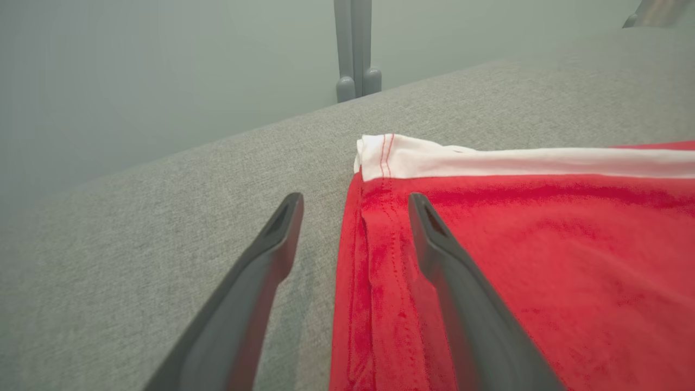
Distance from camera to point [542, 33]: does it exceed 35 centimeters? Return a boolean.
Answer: True
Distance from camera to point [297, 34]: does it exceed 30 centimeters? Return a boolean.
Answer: True
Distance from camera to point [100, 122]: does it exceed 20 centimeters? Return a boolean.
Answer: True
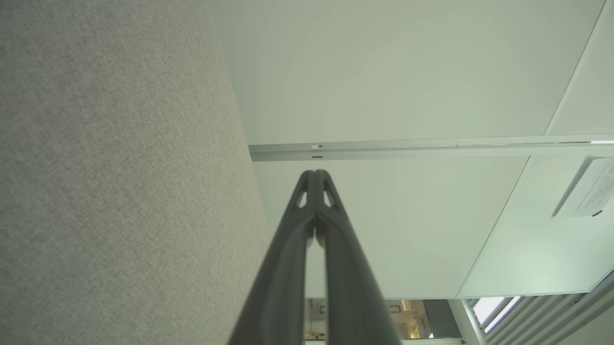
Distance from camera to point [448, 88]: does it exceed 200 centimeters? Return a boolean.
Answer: False
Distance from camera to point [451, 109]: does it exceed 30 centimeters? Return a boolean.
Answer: True
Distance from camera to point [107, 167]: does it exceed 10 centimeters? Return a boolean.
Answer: True
